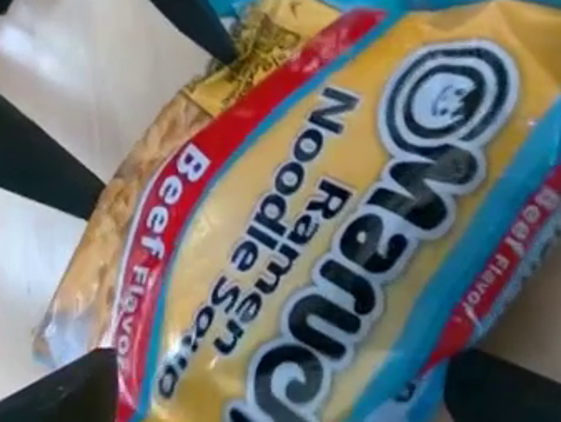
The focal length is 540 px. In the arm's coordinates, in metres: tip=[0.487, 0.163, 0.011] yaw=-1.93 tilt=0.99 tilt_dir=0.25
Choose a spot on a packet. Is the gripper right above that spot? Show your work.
Packet: at (338, 227)
Going straight down, the gripper lands at: (297, 372)
Offset right in the image ≈ 0.021 m
Offset up in the image ≈ 0.018 m
Image right, in the arm's axes = (cos(yaw), sin(yaw)) = (cos(-1.93), sin(-1.93)) = (-0.352, -0.936)
Image up, in the arm's axes = (-sin(yaw), cos(yaw)) = (0.936, -0.352)
Move = offset right × image right + offset up × image up = 0.021 × (-0.352, -0.936) + 0.018 × (0.936, -0.352) = (0.009, -0.026) m
Target = tip + move = (0.487, 0.163) + (0.009, -0.026) = (0.496, 0.137) m
Length of the move = √(0.009² + (-0.026)²) = 0.028 m
Lined up (within 0.02 m)? 0.028 ≥ 0.02, so no
